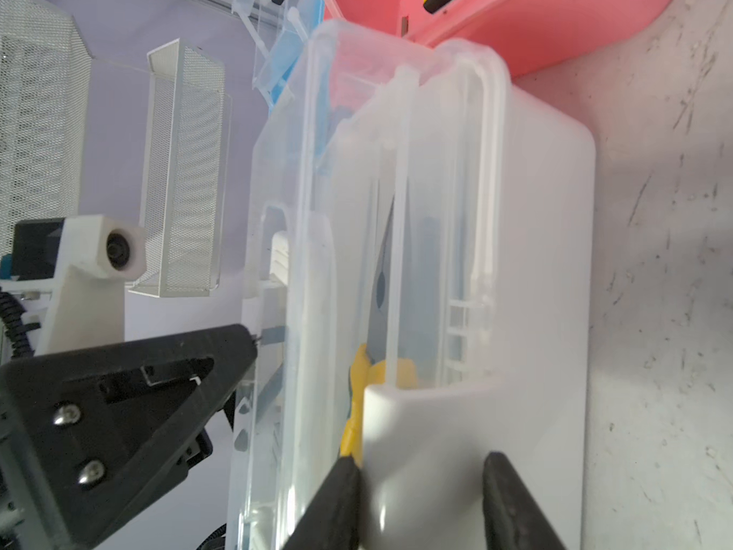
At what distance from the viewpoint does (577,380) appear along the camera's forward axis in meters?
0.146

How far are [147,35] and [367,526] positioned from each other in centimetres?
77.5

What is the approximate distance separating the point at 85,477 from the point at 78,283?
10.2 centimetres

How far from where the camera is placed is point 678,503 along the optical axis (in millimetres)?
118

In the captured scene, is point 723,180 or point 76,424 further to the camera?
point 76,424

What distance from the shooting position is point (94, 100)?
61.1 cm

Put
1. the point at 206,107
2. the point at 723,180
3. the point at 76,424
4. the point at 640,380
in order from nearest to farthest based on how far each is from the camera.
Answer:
the point at 723,180
the point at 640,380
the point at 76,424
the point at 206,107

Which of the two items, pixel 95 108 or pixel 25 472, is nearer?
pixel 25 472

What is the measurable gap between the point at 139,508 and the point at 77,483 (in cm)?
2.6

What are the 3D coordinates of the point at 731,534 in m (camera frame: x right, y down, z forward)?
(0.120, 0.080, 0.104)

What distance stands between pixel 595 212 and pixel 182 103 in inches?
21.90

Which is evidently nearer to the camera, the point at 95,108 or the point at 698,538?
the point at 698,538

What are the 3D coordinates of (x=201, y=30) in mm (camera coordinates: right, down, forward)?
(-277, -394, 662)

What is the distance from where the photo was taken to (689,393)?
0.116 meters

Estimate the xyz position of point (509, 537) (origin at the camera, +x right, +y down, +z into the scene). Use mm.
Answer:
(27, 46, 66)

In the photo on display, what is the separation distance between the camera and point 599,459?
146mm

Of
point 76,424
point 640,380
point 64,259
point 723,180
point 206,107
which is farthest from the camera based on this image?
point 206,107

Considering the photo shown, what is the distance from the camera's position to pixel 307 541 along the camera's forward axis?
0.068 meters

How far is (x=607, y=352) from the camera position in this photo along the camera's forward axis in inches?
5.68

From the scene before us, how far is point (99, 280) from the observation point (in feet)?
0.719

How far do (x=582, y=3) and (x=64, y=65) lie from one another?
2.103 feet

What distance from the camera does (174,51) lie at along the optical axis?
0.543m
